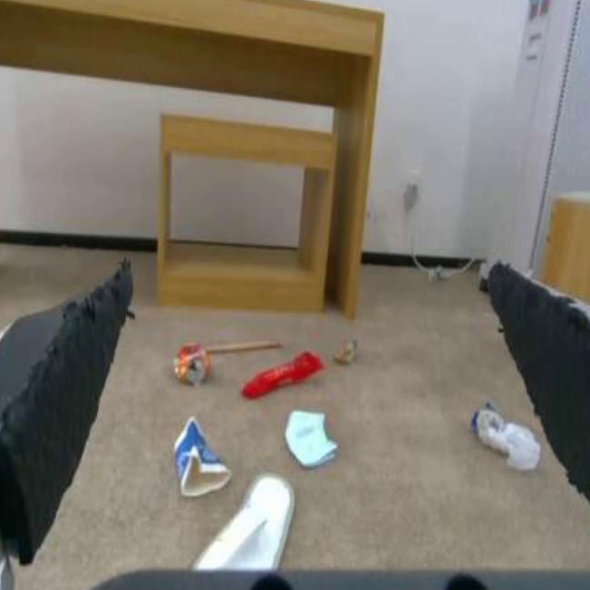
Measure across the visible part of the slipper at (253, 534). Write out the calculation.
Actual size ≈ 8.9 cm
Edge pixels: (232, 519), (281, 555)
Size in pixels = √((281 − 232)² + (555 − 519)²) = 61 px
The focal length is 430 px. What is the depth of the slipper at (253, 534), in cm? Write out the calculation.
Depth = focal length × actual size / size in pixels = 430 × 8.9 / 61 = 62.7 cm
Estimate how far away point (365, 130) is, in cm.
142.8
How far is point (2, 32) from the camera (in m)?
1.49
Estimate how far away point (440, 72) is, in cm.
209.0
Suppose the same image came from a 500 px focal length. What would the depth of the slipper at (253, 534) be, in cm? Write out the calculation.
Depth = focal length × actual size / size in pixels = 500 × 8.9 / 61 = 73.0 cm
